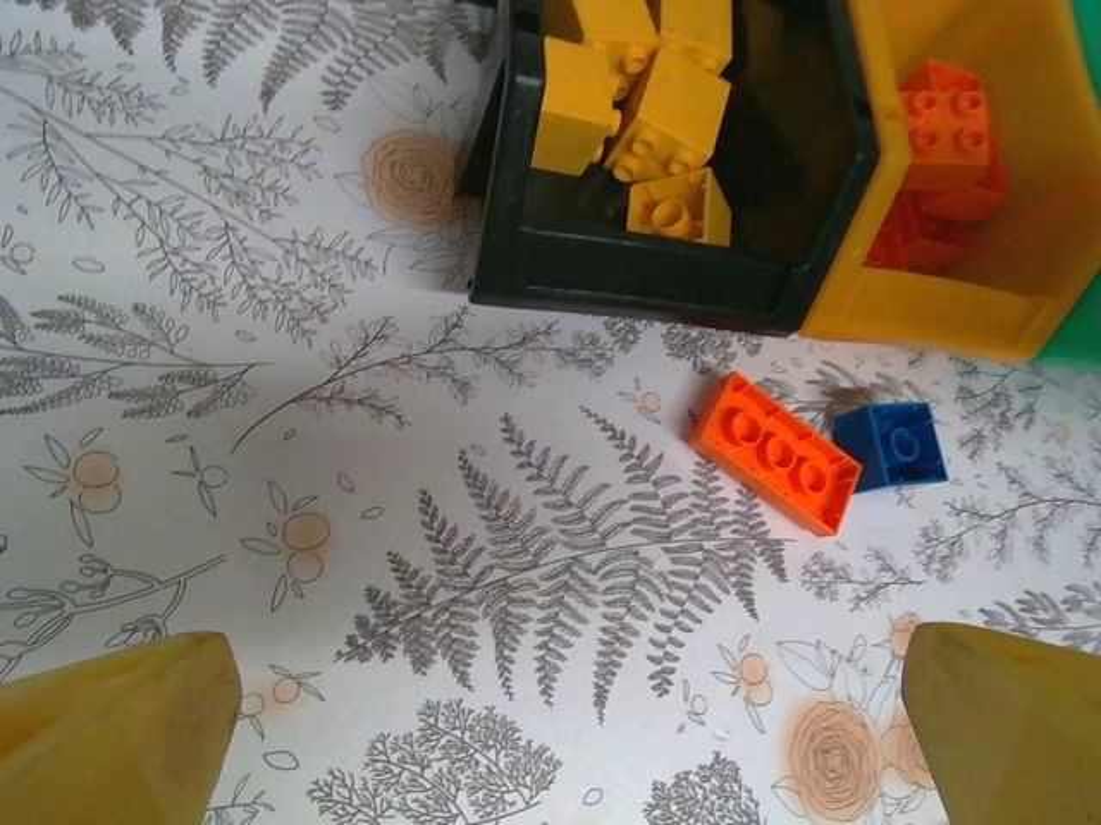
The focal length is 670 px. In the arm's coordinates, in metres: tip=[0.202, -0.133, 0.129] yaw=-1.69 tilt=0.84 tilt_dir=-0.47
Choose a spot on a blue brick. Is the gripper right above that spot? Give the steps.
Blue brick: pixel (888, 437)
Where the gripper would land: (424, 647)
Gap right in the image: about 0.167 m
Gap up in the image: about 0.073 m
Image right, in the arm's axes = (cos(yaw), sin(yaw)) = (cos(-1.69), sin(-1.69)) = (-0.119, -0.993)
Image up, in the arm's axes = (-sin(yaw), cos(yaw)) = (0.993, -0.119)
Move = gap right * image right + gap up * image up = 0.167 * (-0.119, -0.993) + 0.073 * (0.993, -0.119) = (0.053, -0.175) m
Target = tip + move = (0.202, -0.133) + (0.053, -0.175) = (0.255, -0.308) m
Length of the move = sqrt(0.053^2 + (-0.175)^2) = 0.183 m
Lined up (within 0.02 m)? 0.183 >= 0.02, so no
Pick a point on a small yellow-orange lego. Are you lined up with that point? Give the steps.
Small yellow-orange lego: pixel (675, 107)
Where the gripper would land: (424, 647)
Gap right in the image: about 0.074 m
Gap up in the image: about 0.186 m
Image right, in the arm's axes = (cos(yaw), sin(yaw)) = (cos(-1.69), sin(-1.69)) = (-0.119, -0.993)
Image up, in the arm's axes = (-sin(yaw), cos(yaw)) = (0.993, -0.119)
Move = gap right * image right + gap up * image up = 0.074 * (-0.119, -0.993) + 0.186 * (0.993, -0.119) = (0.176, -0.096) m
Target = tip + move = (0.202, -0.133) + (0.176, -0.096) = (0.378, -0.229) m
Length of the move = sqrt(0.176^2 + (-0.096)^2) = 0.200 m
Lined up (within 0.02 m)? 0.200 >= 0.02, so no
